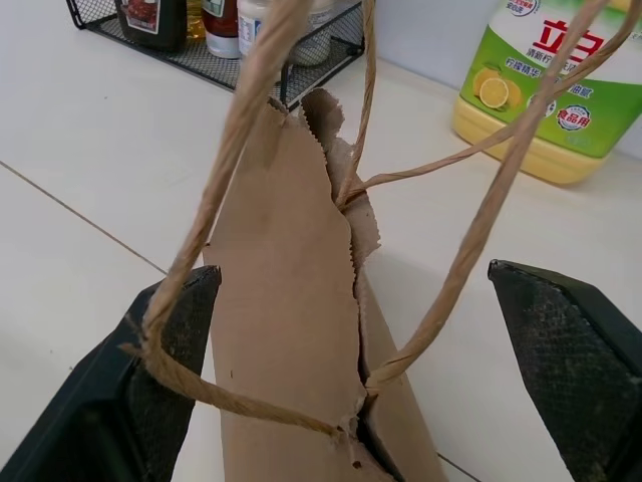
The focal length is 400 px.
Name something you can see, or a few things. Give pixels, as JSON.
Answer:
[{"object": "tan handles", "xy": [482, 231]}]

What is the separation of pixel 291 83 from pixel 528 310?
0.397 metres

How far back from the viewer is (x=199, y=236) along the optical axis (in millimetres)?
93

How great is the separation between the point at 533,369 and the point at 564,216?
320mm

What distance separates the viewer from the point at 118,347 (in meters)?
0.065

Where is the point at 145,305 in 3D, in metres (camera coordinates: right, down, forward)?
(-0.032, 0.012, 0.073)

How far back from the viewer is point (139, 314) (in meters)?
0.071

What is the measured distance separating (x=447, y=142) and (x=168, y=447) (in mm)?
393

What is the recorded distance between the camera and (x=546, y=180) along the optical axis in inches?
14.89

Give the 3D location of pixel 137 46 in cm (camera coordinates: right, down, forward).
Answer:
(-19.9, -21.7, 44.0)

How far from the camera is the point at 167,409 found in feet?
0.229

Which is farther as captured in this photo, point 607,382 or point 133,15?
point 133,15

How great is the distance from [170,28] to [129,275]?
30.1 centimetres

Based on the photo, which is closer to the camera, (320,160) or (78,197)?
(320,160)

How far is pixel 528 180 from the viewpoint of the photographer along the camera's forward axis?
376mm

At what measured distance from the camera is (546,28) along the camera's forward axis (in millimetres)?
303

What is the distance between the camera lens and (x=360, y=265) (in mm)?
106

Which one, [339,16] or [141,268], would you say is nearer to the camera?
[141,268]
